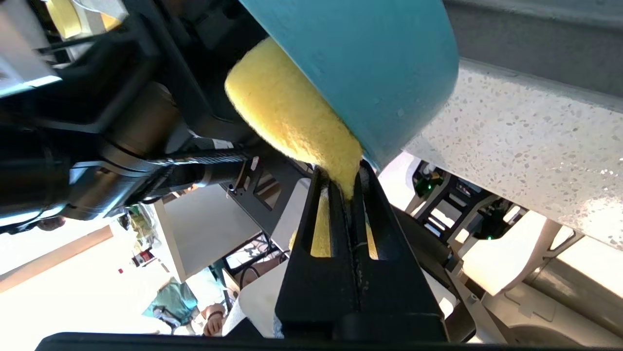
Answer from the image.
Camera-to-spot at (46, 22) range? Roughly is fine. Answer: 101cm.
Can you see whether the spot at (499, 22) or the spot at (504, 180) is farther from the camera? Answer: The spot at (499, 22).
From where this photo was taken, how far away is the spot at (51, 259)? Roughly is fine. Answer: 299cm.
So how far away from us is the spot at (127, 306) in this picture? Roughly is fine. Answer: 327cm.
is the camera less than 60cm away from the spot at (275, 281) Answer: Yep.
